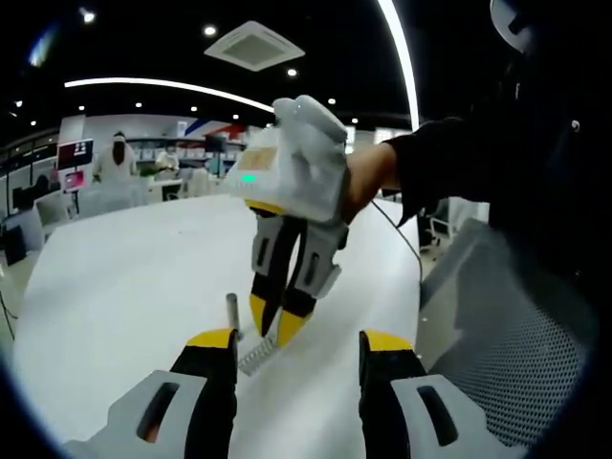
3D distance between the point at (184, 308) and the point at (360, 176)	26.6 centimeters
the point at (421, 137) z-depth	18.0 centimeters
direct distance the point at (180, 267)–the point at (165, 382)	33.9 centimeters
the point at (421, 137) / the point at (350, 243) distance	39.2 centimeters
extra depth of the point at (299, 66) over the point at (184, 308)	226.2 centimeters
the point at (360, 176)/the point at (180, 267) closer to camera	The point at (360, 176)
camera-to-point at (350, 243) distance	55.0 centimeters
